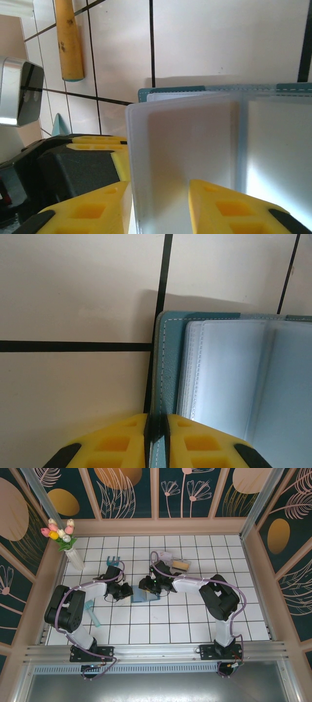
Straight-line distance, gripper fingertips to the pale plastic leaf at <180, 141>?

2.6 cm

